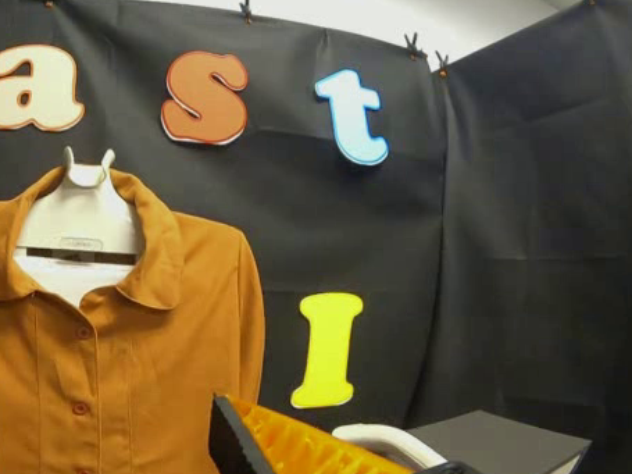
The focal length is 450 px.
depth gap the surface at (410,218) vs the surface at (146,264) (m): 0.813
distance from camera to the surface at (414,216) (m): 1.263
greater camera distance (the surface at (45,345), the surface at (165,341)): surface at (165,341)
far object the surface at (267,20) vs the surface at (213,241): surface at (267,20)
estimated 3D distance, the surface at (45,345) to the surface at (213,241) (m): 0.231
